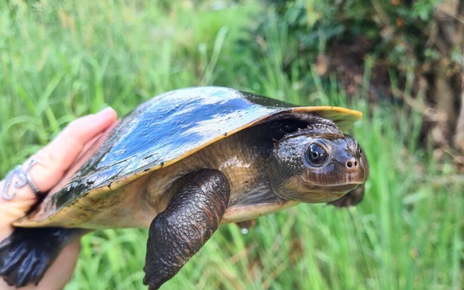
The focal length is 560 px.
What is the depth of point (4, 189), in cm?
39.6
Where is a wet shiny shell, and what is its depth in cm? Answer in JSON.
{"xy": [168, 138], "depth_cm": 31.8}
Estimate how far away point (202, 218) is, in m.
0.301
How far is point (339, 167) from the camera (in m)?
0.290
